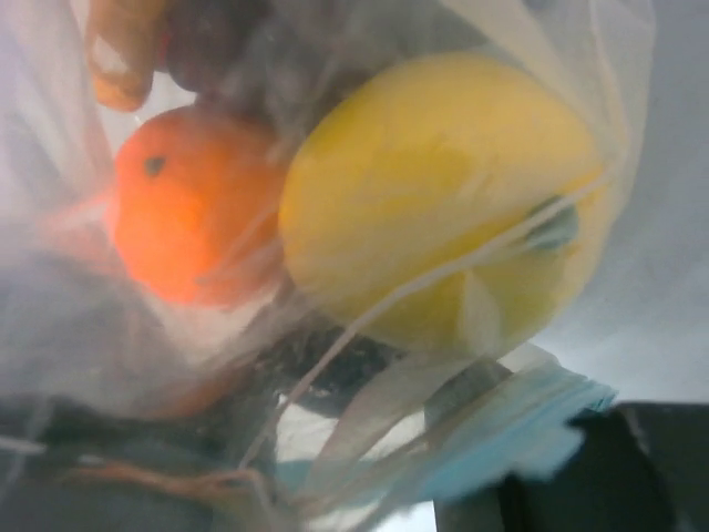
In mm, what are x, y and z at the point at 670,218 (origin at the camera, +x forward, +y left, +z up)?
(130, -95, 15)

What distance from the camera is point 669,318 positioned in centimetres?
13.7

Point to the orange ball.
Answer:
(188,222)

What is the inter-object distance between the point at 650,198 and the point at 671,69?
0.036 metres

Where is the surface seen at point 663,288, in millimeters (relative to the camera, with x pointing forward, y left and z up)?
(136, -97, -7)

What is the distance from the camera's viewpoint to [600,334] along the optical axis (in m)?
0.151

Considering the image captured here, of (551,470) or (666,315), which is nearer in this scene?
(551,470)

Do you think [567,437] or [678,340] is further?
[678,340]

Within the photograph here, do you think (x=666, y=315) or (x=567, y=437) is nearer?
(x=567, y=437)

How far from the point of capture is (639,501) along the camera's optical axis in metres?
0.029

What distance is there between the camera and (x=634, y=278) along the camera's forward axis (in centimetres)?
14.0

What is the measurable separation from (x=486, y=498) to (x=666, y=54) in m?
0.127

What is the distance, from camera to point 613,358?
0.492ft

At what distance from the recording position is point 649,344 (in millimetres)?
142

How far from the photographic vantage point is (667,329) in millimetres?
138

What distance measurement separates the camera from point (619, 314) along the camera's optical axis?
145 millimetres

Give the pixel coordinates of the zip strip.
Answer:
[521, 438]

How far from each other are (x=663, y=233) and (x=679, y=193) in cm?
1.3
